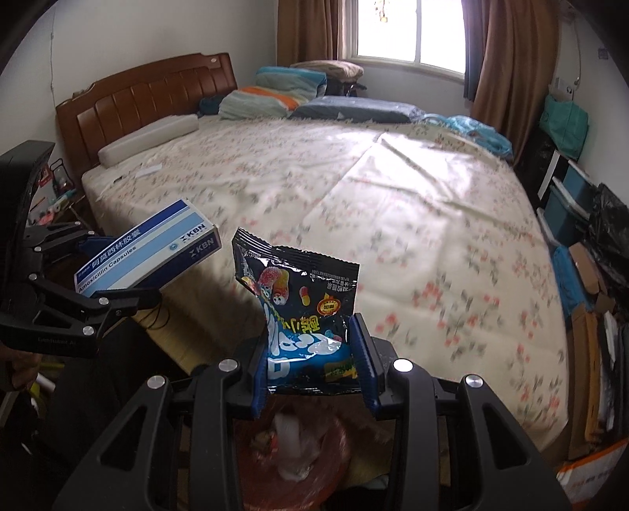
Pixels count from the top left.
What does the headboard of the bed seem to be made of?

It seems to be made of reddish-brown wood.

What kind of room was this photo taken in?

It was taken in a bedroom.

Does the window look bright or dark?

Bright

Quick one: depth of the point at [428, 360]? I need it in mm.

I'd say 236 mm.

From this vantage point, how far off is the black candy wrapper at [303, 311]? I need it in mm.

Its depth is about 123 mm.

